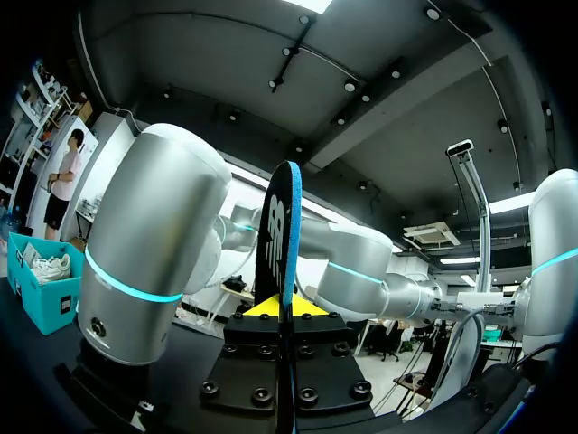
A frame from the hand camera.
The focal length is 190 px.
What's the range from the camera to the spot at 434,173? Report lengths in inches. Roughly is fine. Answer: Estimated at 92 in.
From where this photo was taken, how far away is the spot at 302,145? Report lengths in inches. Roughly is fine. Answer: It's roughly 123 in from the lens.
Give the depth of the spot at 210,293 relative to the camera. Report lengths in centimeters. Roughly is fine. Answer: 275 cm from the camera.
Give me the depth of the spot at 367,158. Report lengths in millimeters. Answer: The camera is 2862 mm from the spot at 367,158.
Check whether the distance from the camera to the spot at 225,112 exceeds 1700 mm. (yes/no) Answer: yes
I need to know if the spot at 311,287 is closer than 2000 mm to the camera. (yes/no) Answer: no
